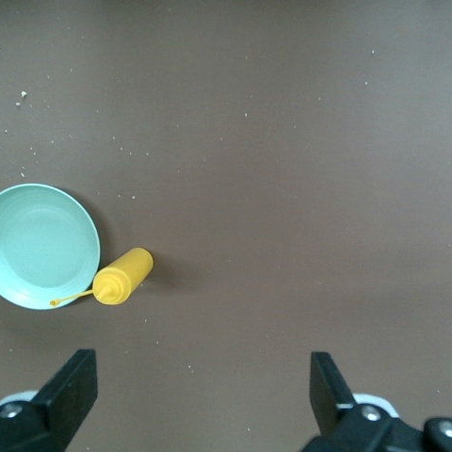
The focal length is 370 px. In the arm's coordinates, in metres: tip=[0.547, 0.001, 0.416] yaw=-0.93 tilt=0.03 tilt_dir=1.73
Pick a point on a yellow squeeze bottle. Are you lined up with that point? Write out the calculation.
Yellow squeeze bottle: pixel (121, 277)
Going straight down, the gripper lands at: (230, 239)
Offset right in the picture: about -0.128 m
Offset up in the picture: about -0.028 m
Picture right, in the arm's axes = (cos(yaw), sin(yaw)) = (cos(-0.93), sin(-0.93)) = (0.598, -0.802)
Picture up, in the arm's axes = (-sin(yaw), cos(yaw)) = (0.802, 0.598)
Move = offset right * picture right + offset up * picture up = -0.128 * (0.598, -0.802) + (-0.028) * (0.802, 0.598) = (-0.099, 0.086) m
Target = tip + move = (0.547, 0.001) + (-0.099, 0.086) = (0.448, 0.087) m
Length of the move = sqrt((-0.099)^2 + 0.086^2) = 0.131 m
Lined up (within 0.02 m)? 0.131 >= 0.02, so no
